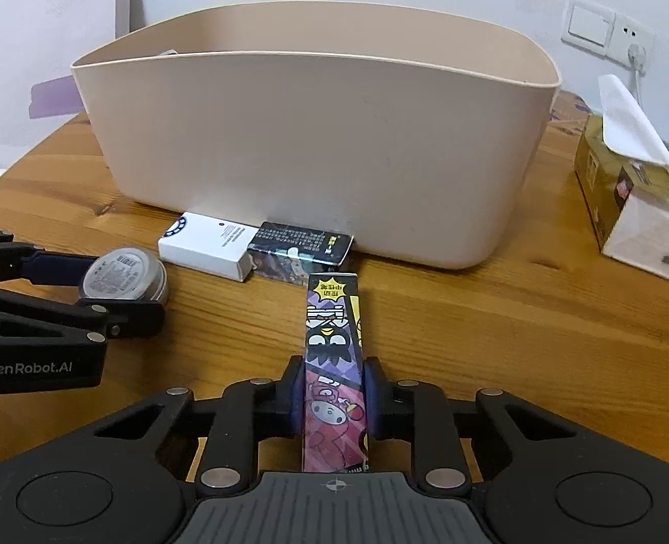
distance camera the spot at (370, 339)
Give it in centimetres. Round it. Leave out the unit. 19
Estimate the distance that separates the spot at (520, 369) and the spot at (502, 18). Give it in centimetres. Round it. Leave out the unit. 57
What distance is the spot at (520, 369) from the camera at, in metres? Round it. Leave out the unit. 0.17
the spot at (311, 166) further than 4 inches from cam Yes.
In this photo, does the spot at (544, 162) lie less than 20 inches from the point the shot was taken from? Yes.
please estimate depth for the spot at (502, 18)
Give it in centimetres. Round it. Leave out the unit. 47
